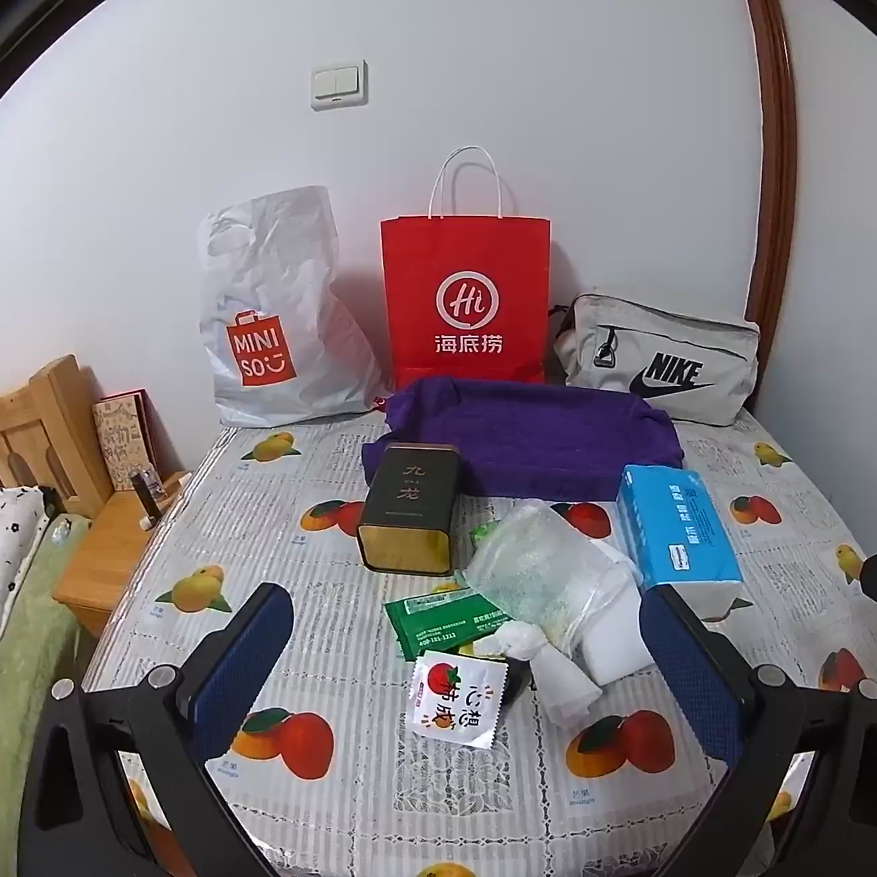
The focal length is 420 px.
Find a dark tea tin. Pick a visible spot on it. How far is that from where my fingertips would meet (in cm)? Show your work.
Where the fingertips would meet: pixel (466, 576), depth ~ 13.1 cm
Dark tea tin: pixel (411, 517), depth ~ 33.8 cm
Forward = object depth - fingertip depth = 33.8 - 13.1 = 20.7 cm
Right of the fingertips ~ -4.6 cm
Down from the fingertips ~ 0.5 cm
Straight-line distance = sqrt(forward**2 + right**2 + down**2) = sqrt(20.7**2 + (-4.6)**2 + 0.5**2) = 21.2 cm
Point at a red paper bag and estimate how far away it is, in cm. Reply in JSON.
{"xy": [468, 297], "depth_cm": 53.3}
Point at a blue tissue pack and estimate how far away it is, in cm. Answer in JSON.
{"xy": [677, 533], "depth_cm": 32.4}
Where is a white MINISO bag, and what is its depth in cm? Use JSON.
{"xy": [266, 318], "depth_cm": 43.9}
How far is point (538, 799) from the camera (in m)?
0.21
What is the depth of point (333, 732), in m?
0.24
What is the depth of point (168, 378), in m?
0.66
